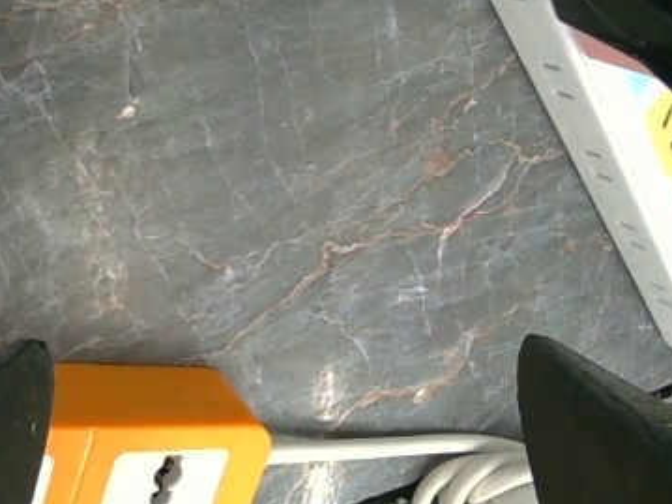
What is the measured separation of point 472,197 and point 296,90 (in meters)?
0.084

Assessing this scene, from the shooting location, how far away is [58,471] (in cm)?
19.1

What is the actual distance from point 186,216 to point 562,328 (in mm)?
184

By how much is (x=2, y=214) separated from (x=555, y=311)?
0.729 feet

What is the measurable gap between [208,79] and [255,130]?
2.1 centimetres

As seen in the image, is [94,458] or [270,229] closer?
[94,458]

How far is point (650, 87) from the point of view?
26.0 centimetres

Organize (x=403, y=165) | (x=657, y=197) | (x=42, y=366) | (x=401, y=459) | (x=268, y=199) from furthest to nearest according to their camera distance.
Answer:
(x=401, y=459) → (x=657, y=197) → (x=403, y=165) → (x=268, y=199) → (x=42, y=366)

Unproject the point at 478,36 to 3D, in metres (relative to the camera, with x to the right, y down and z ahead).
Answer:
(0.043, -0.066, 0.252)

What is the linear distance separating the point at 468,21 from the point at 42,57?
0.422 ft

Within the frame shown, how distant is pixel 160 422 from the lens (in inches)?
8.09

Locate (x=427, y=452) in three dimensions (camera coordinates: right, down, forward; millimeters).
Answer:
(34, 76, 310)

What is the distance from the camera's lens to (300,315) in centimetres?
25.7

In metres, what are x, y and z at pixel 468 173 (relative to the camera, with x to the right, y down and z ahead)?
(0.044, -0.026, 0.273)

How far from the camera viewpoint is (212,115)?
21.2 cm

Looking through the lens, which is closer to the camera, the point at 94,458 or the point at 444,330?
the point at 94,458

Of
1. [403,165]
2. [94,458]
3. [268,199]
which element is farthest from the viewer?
[403,165]

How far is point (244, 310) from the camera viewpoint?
244 millimetres

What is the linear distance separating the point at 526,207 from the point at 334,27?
111mm

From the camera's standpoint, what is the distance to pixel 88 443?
0.194m

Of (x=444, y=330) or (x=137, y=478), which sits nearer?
(x=137, y=478)

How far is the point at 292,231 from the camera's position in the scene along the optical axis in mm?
242

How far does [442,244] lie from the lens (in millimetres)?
280
